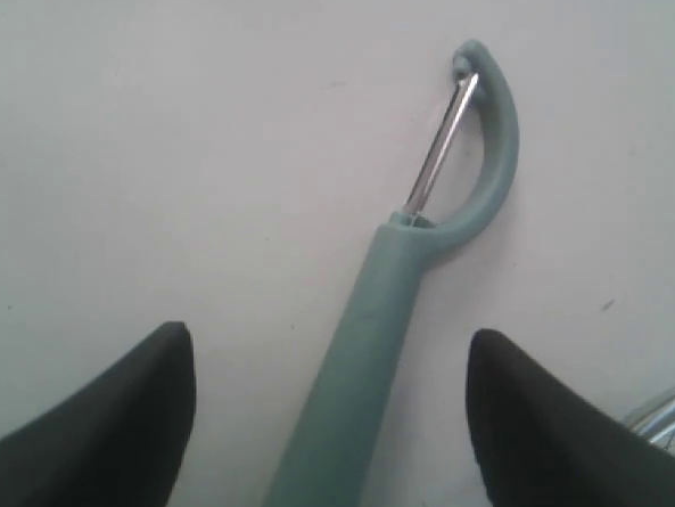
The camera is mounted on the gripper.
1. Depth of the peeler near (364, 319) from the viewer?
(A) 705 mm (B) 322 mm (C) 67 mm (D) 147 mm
D
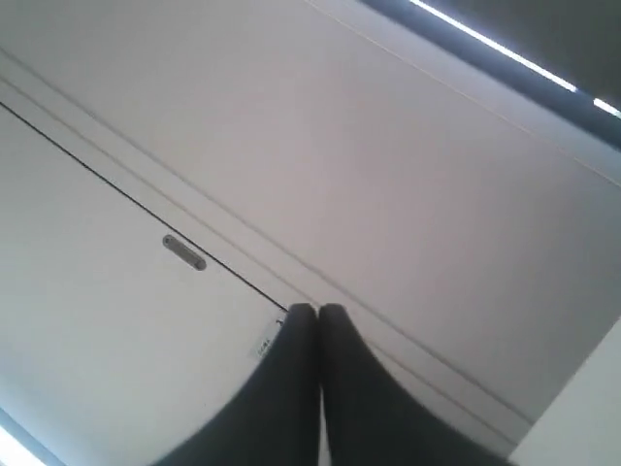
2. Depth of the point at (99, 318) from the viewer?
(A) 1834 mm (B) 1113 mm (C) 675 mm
B
